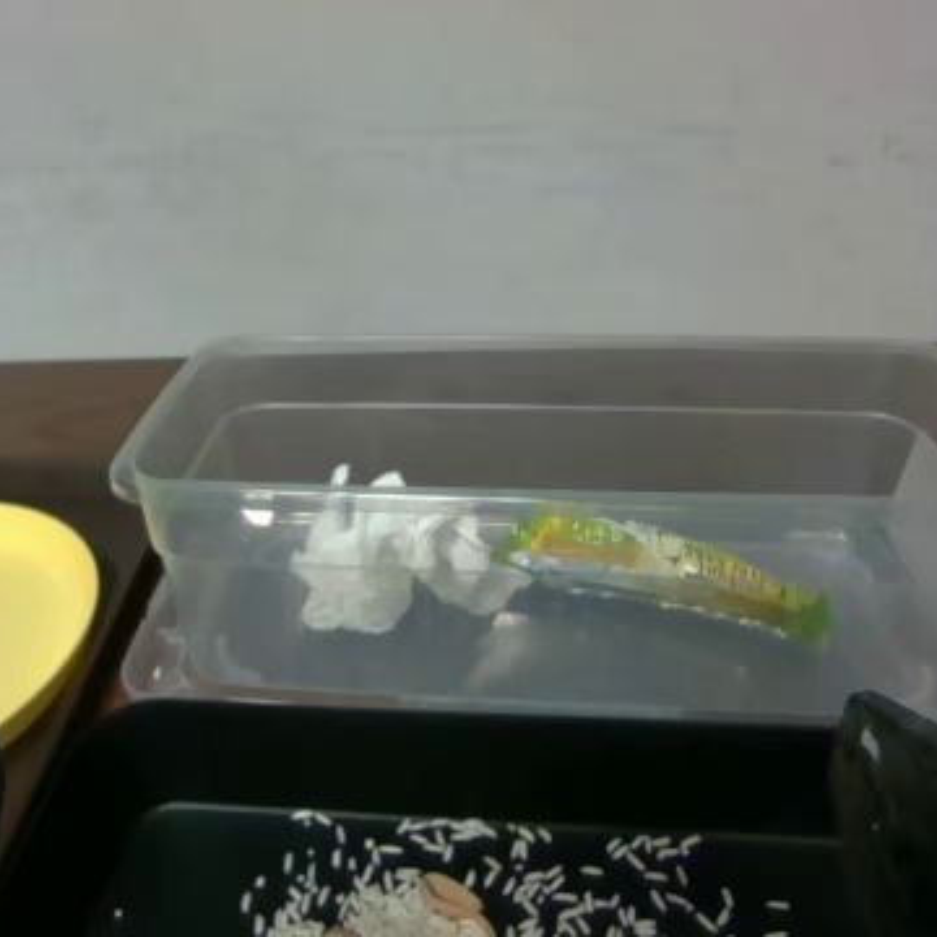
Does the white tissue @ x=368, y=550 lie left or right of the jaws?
Left.

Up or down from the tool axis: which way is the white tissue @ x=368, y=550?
Down.

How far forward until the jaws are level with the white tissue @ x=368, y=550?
Around 0.177 metres.

